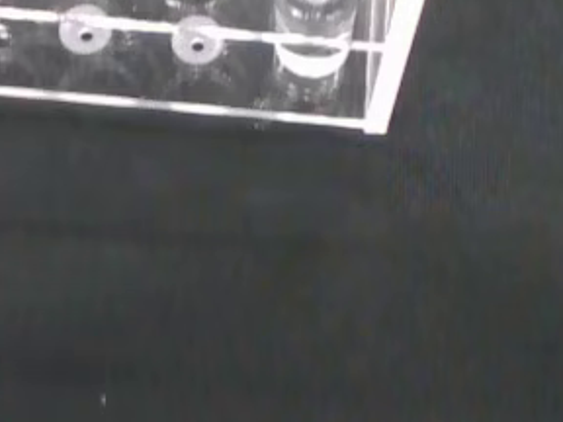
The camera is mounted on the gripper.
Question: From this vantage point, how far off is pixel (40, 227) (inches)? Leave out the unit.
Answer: 9.5

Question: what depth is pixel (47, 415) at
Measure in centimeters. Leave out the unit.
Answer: 22.7

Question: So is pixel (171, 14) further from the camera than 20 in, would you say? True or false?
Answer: false

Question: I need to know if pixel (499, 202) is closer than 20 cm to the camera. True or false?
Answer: false

